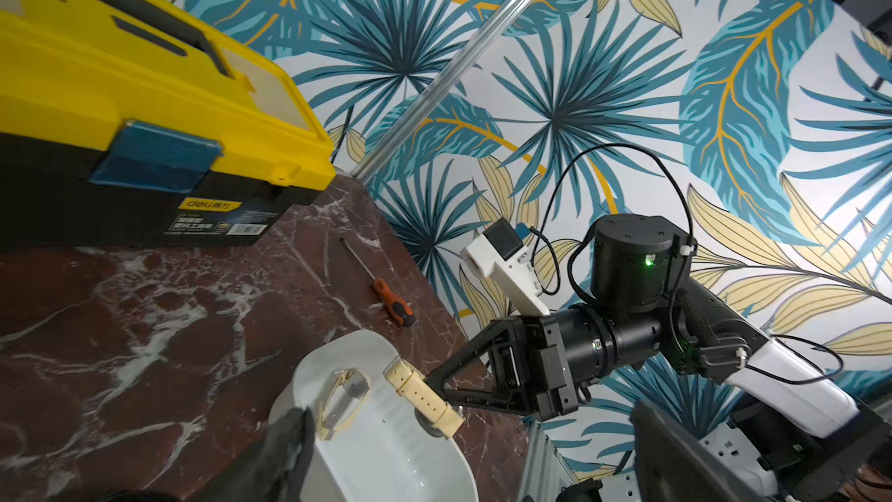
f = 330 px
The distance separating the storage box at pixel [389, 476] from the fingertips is 379 mm.
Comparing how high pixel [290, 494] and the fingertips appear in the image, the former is lower.
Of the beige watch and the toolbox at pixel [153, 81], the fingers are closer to the beige watch.
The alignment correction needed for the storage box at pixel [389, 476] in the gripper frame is 97 mm to the left and 328 mm down.
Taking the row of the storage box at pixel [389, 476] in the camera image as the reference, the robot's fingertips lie above it.
